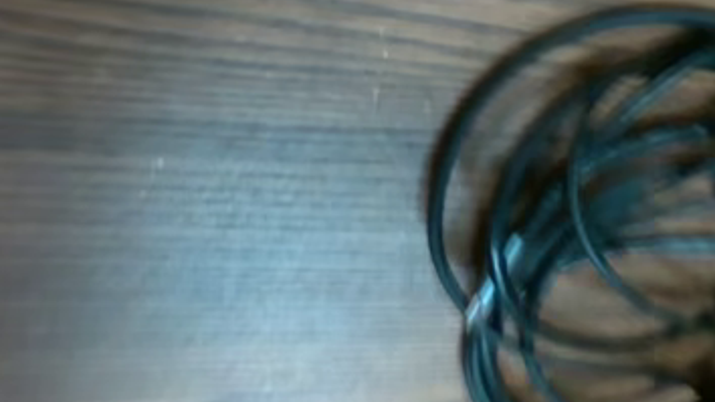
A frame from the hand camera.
Is the surface at x=643, y=114 more distant from the camera than 10 inches? Reply YES or NO. NO
Guess how far the surface at x=481, y=108 is from the lens. A rough figure will do. I'd estimate 6 inches.
How far is the surface at x=653, y=178 from me, looking through this camera? A rough figure will do. Its depth is about 7 inches.
Work out how far the surface at x=546, y=338 is from the camera's viewpoint. A rough figure will do. It's roughly 8 inches from the lens.
Say the depth of the surface at x=546, y=176. A rough figure will do. It's roughly 7 inches from the lens.
Let me know whether the surface at x=516, y=227 is farther from the camera than 5 inches. Reply YES or NO. YES
At what distance from the camera does the surface at x=584, y=65 appear? A rough figure will do. Around 6 inches.
